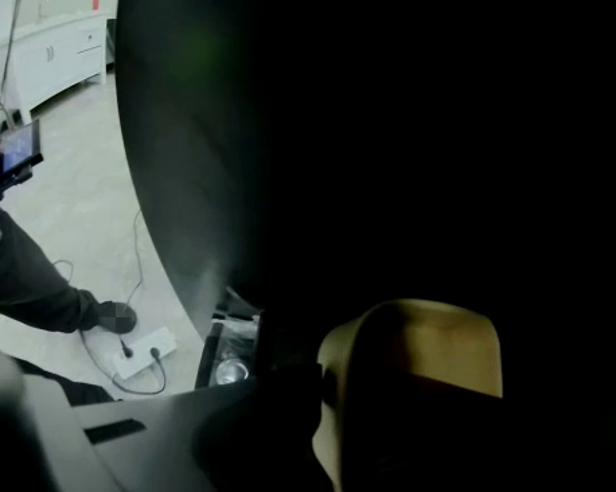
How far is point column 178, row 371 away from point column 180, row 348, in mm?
85 mm
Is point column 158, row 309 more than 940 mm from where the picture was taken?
no
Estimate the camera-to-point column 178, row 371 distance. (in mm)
613 mm
